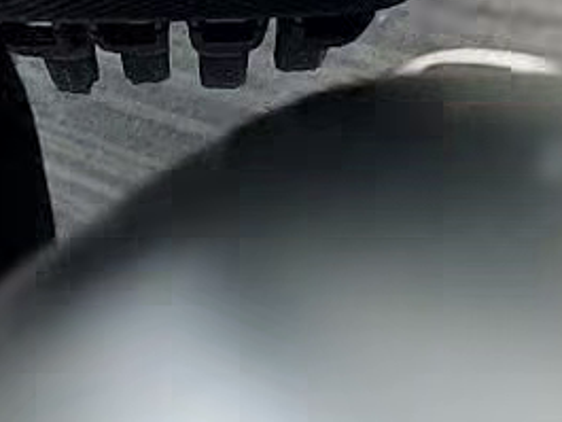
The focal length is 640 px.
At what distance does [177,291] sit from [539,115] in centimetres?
8.6

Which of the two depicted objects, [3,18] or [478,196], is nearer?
[3,18]

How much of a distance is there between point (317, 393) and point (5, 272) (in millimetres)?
48

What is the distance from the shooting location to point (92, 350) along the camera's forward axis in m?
0.078

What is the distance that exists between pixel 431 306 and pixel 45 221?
0.060m

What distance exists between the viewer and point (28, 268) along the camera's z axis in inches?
2.75

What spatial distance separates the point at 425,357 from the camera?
0.098 meters

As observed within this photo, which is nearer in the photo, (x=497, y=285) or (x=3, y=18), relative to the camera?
(x=3, y=18)

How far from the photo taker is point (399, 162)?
0.377 ft

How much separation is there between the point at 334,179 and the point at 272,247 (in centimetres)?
1.8

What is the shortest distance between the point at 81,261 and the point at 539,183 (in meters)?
0.083

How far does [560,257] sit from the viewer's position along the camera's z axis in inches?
4.41

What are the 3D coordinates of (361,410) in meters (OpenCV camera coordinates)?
(0.011, 0.029, 0.095)

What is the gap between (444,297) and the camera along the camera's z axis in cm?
10.4

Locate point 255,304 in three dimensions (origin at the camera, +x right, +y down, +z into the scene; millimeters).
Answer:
(-4, 14, 94)

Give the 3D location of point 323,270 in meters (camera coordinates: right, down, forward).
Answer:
(0.006, 0.009, 0.100)

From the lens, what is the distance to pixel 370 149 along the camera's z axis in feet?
0.382

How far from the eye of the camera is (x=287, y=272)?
0.098 meters

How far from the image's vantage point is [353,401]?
0.094 m

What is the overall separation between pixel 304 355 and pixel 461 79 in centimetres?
9.1
